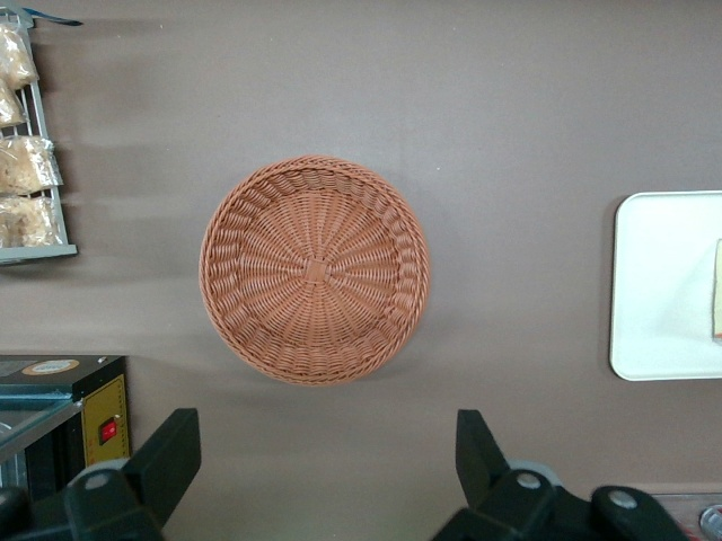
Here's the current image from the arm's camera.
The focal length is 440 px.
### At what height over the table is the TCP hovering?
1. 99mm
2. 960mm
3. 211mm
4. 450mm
4. 450mm

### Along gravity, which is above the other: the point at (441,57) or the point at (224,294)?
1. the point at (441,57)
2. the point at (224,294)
2. the point at (224,294)

